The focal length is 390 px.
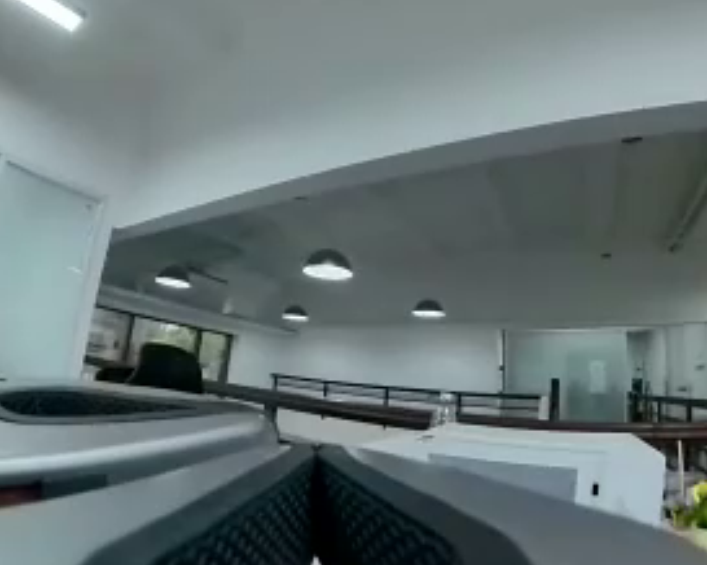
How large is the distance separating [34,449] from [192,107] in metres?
3.542

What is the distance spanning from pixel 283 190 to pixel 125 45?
2.145 m

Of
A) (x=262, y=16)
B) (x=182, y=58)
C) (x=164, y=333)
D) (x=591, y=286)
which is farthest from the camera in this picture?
(x=164, y=333)

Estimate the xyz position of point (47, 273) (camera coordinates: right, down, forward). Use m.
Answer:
(-2.440, -0.049, 2.619)

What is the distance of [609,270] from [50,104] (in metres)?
6.527

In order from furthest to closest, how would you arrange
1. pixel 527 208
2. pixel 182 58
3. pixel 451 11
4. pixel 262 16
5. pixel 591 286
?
1. pixel 591 286
2. pixel 527 208
3. pixel 182 58
4. pixel 262 16
5. pixel 451 11

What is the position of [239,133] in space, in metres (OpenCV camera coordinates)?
(-0.781, -1.030, 2.521)

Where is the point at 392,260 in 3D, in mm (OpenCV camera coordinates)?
(553, -309, 5529)

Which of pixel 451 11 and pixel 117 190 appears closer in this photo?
pixel 451 11

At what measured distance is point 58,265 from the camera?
105.99 inches

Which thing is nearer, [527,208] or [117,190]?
[117,190]

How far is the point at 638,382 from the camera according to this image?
4746 mm

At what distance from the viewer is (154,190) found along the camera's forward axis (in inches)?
116.74

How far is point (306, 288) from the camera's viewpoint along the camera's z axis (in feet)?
18.763

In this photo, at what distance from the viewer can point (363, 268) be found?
18.635 feet

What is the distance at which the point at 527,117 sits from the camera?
1.514 metres

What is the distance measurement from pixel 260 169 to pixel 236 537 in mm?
2405

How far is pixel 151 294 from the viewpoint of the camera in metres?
5.409

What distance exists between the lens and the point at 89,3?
2.233m

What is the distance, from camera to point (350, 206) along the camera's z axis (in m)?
4.312

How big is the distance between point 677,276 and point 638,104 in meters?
4.363

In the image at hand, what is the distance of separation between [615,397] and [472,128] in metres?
5.042

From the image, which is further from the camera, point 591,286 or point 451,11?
point 591,286
